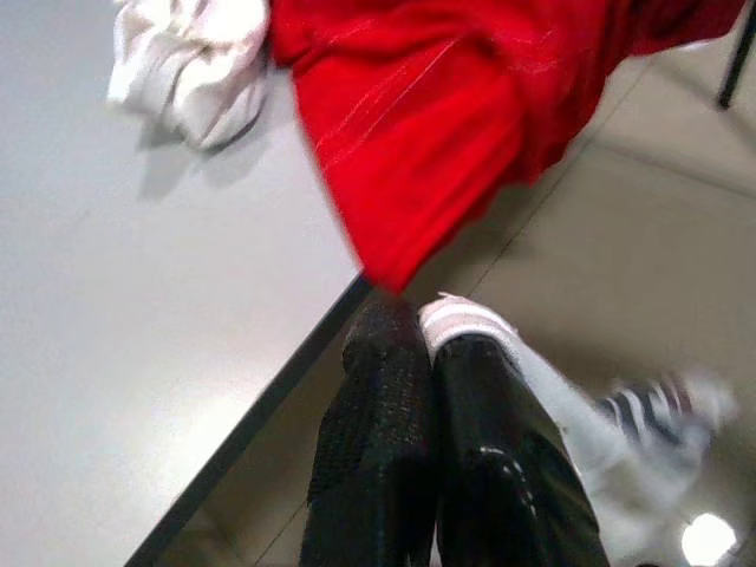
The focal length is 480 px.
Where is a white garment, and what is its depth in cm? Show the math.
Position in the image: (190, 58)
Edges: (114, 66), (263, 76)
Span in the image = sqrt((263 - 114)^2 + (76 - 66)^2) = 149 px
Actual span ≈ 8.9 cm
Distance from the camera = focal length * actual span / span in the image = 480 * 8.9 / 149 = 28.7 cm
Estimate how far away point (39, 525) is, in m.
0.221
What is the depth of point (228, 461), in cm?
21.3
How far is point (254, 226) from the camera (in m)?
0.256
